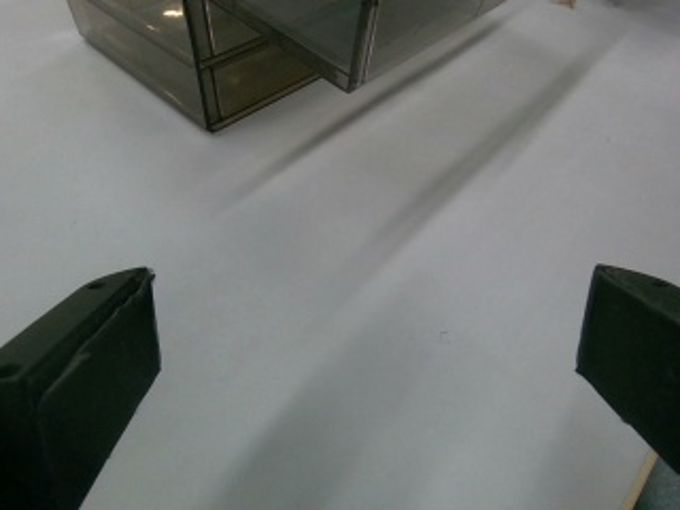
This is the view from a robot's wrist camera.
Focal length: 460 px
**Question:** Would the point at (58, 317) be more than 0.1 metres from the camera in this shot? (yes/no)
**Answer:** no

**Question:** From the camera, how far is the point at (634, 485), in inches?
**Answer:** 5.8

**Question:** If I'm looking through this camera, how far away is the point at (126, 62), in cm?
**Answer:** 25.2

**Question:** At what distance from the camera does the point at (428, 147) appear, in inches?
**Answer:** 9.4

